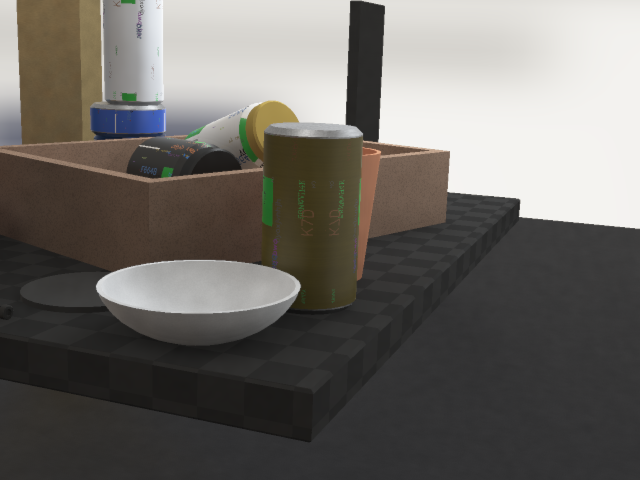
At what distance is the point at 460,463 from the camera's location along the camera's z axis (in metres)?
1.974

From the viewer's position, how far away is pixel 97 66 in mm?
2308

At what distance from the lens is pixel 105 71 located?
0.972 m

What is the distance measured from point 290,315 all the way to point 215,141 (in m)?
0.340

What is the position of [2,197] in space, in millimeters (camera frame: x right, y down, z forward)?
(-282, -38, 768)

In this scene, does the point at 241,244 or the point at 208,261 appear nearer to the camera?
the point at 208,261

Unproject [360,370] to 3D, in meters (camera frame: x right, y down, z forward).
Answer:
(0.024, 0.078, 0.519)

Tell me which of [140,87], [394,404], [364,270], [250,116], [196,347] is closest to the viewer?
[196,347]

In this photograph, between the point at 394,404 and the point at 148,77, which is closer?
the point at 148,77

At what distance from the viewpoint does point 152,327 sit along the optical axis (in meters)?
0.479

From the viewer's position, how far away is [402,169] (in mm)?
839

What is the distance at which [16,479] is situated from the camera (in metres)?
1.833

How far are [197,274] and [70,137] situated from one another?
1.835 meters

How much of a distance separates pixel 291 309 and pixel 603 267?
11.735ft

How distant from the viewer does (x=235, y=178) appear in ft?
2.229

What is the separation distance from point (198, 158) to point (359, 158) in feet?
0.872

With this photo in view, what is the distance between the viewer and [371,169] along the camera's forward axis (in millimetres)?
640
